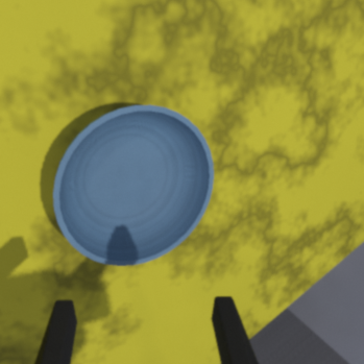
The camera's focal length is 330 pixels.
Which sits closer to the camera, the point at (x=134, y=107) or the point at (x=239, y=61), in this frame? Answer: Of the point at (x=134, y=107) and the point at (x=239, y=61), the lower depth value goes to the point at (x=134, y=107).
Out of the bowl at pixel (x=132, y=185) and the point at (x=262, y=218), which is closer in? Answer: From the camera's viewpoint, the closer of the bowl at pixel (x=132, y=185) and the point at (x=262, y=218) is the bowl at pixel (x=132, y=185).
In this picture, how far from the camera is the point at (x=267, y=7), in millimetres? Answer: In camera coordinates, the point at (x=267, y=7) has a depth of 209 mm.
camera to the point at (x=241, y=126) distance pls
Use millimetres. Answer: The camera is separated from the point at (x=241, y=126) by 231 mm.
